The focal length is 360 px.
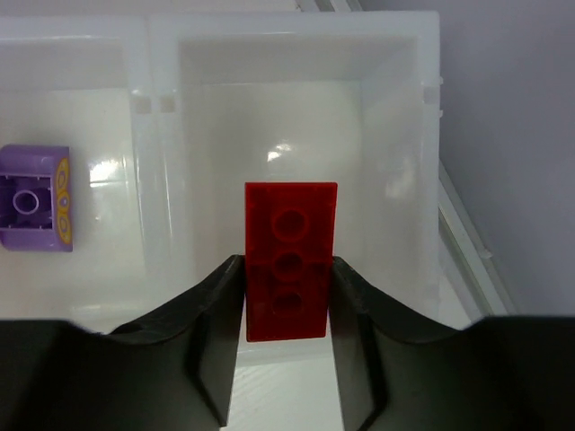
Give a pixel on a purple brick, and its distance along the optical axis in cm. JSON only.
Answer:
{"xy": [33, 197], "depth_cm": 19.4}

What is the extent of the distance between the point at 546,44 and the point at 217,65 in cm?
14.6

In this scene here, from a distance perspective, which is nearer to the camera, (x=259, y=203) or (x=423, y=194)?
(x=259, y=203)

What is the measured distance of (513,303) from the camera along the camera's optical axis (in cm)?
27.4

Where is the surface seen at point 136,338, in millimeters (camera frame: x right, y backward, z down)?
(-26, -63, 22)

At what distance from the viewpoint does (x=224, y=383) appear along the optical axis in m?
0.098

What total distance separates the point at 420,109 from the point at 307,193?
0.240ft

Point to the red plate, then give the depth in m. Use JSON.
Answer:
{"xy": [289, 224], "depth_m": 0.124}

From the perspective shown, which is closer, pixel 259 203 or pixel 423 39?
pixel 259 203

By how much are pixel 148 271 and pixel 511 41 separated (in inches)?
7.69

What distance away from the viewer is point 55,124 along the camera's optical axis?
0.689ft

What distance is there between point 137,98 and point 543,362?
0.151 metres

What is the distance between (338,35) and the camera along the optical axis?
0.482 feet

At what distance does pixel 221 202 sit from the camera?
227mm

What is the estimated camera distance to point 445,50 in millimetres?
206

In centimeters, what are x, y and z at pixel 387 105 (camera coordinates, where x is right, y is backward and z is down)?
(5.4, -18.4, -5.7)

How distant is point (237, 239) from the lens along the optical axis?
0.757 ft

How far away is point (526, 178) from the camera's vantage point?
0.204 m

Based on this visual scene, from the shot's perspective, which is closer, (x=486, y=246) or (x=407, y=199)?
(x=407, y=199)
